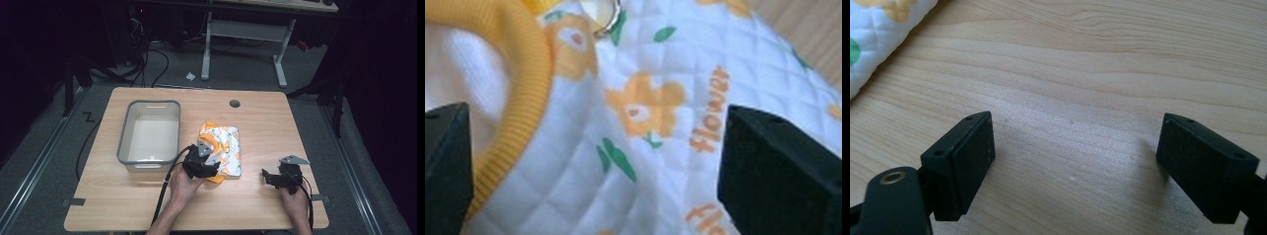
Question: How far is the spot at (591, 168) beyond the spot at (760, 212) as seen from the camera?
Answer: 26 mm farther.

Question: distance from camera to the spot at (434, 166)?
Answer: Roughly 69 mm from the viewpoint.

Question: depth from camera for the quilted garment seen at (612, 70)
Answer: Depth: 172 mm.

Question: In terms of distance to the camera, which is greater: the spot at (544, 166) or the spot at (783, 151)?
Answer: My answer is the spot at (544, 166).

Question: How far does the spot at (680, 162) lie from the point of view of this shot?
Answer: 149 mm or so.

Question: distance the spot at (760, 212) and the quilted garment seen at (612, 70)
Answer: Roughly 96 mm in a straight line.

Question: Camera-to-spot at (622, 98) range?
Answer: 164 mm.

